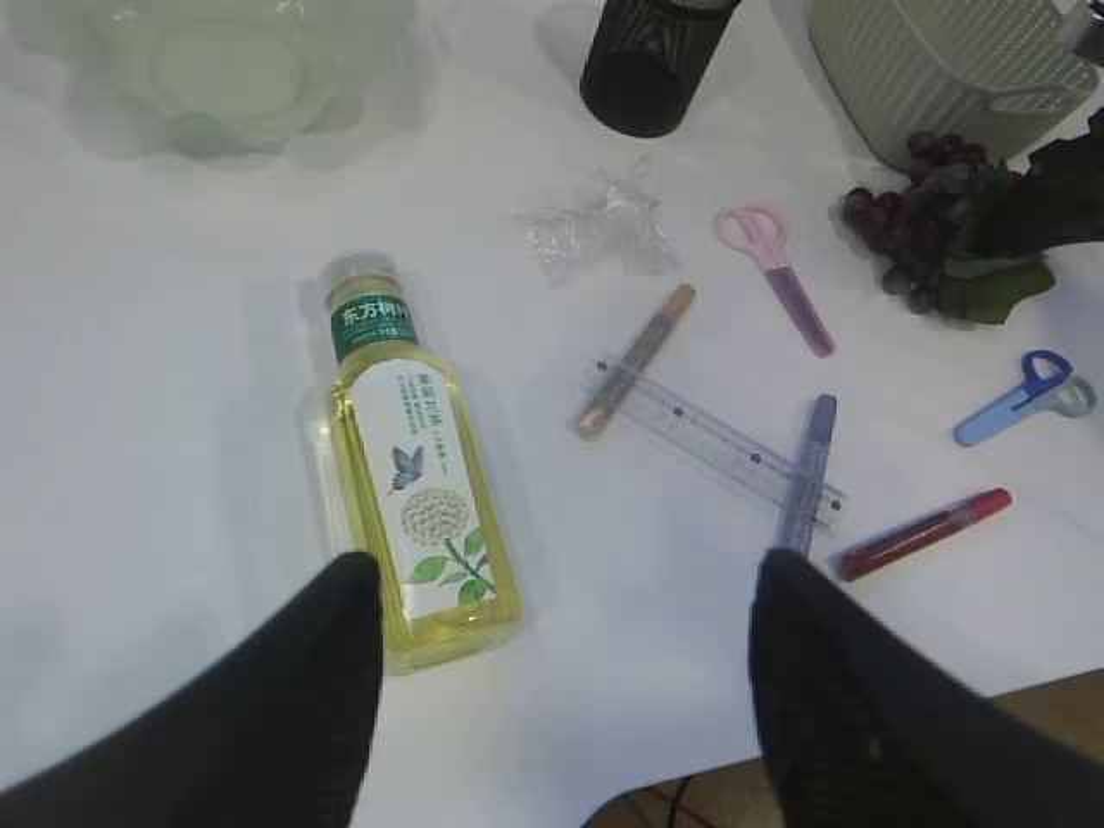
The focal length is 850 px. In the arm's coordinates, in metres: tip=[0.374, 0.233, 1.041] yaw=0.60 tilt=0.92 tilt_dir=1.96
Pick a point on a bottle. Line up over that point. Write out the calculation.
Bottle: pixel (409, 492)
Going straight down, the gripper lands at: (382, 787)
Gap right in the image ≈ -0.005 m, ignoring height (the point only appears right of the landing spot because of the viewpoint)
Gap up in the image ≈ 0.108 m
Image right, in the arm's axes = (cos(yaw), sin(yaw)) = (cos(0.60), sin(0.60)) = (0.825, 0.565)
Image up, in the arm's axes = (-sin(yaw), cos(yaw)) = (-0.565, 0.825)
Move = gap right * image right + gap up * image up = -0.005 * (0.825, 0.565) + 0.108 * (-0.565, 0.825) = (-0.065, 0.086) m
New position = tip + move = (0.374, 0.233) + (-0.065, 0.086) = (0.309, 0.319) m
Distance to move = sqrt((-0.065)^2 + 0.086^2) = 0.108 m
Lined up before moving (within 0.02 m)? 0.108 >= 0.02, so no
